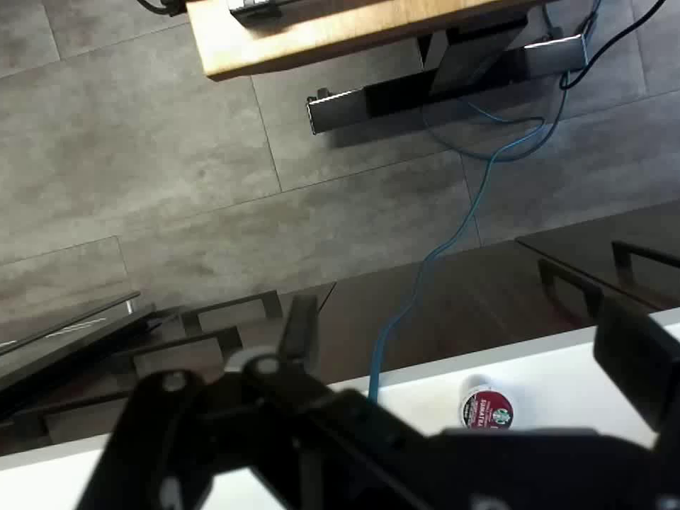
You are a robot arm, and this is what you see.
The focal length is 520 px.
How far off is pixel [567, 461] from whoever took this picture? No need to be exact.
0.1 metres or so.
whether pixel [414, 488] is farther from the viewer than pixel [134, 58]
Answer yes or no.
no
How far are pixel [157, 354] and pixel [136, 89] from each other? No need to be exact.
Best guess: 0.8 metres.
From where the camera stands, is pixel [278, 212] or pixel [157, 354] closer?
Should be pixel [157, 354].
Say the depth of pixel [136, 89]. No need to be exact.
1.4 metres or so.
